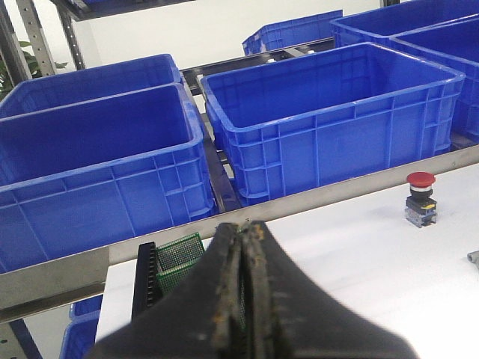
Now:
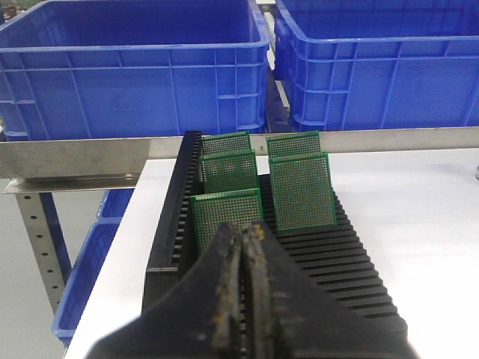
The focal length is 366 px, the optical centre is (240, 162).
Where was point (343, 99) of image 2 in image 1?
[278, 170]
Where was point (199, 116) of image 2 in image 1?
[151, 214]
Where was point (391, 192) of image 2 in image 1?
[337, 251]
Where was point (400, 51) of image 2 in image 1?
[316, 122]
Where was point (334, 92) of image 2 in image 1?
[269, 166]
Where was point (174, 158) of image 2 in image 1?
[134, 260]
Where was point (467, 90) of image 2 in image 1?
[381, 139]
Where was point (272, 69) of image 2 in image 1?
[212, 141]
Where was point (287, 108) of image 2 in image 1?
[233, 180]
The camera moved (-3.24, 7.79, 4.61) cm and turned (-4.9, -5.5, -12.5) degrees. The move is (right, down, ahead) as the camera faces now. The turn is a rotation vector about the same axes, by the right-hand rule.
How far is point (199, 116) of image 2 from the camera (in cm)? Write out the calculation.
Same point in image 1: (151, 214)
Lens distortion: small
Without the rotation = (151, 214) rotated by (4.9, 5.5, 12.5) degrees = (182, 166)
Parallax in y = 166 - 116 = 50 px
Pixels from centre = 166 - 162 = 4 px
Depth = (focal length * move down - pixels from centre * move ahead) / parallax = (366 * 7.79 - 4 * 4.61) / 50 = (2851.14 - 18.44) / 50 = 2832.7 / 50 = 56.7 cm
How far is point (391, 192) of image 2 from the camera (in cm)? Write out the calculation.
Same point in image 1: (337, 251)
Lens distortion: small
Without the rotation = (337, 251) rotated by (4.9, 5.5, 12.5) degrees = (354, 243)
Parallax in y = 243 - 192 = 51 px
Pixels from centre = 243 - 162 = 81 px
Depth = (focal length * move down - pixels from centre * move ahead) / parallax = (366 * 7.79 - 81 * 4.61) / 51 = (2851.14 - 373.41) / 51 = 2477.73 / 51 = 48.6 cm
